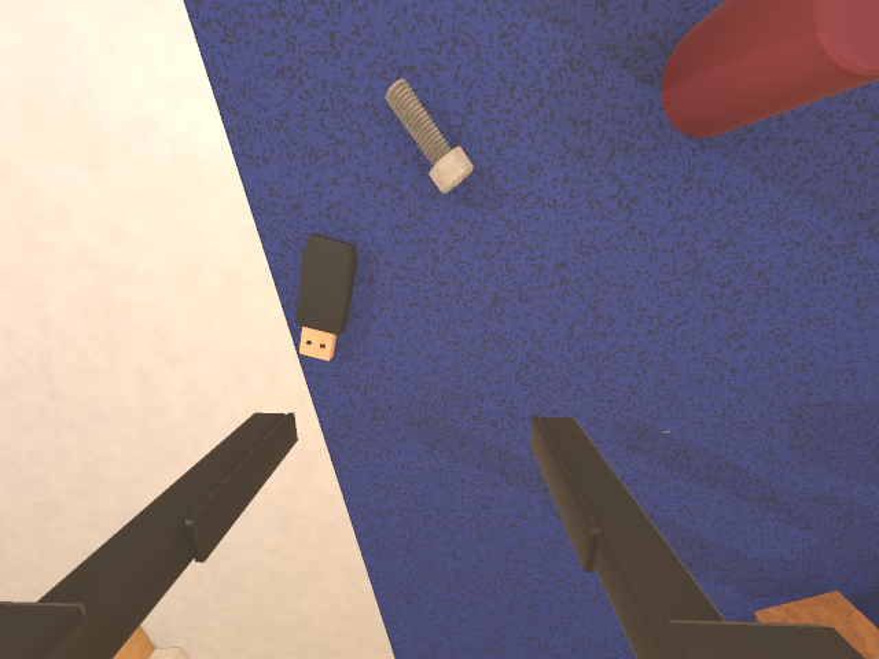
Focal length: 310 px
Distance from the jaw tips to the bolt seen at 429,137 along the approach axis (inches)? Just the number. 0.7
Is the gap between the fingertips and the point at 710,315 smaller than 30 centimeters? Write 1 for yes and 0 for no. 1
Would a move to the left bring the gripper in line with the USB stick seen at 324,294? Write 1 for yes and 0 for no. 1
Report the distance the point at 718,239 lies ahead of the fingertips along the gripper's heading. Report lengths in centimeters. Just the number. 2.8
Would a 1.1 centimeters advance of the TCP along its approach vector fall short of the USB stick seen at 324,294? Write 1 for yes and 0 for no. 1
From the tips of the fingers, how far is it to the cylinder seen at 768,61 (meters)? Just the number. 0.121
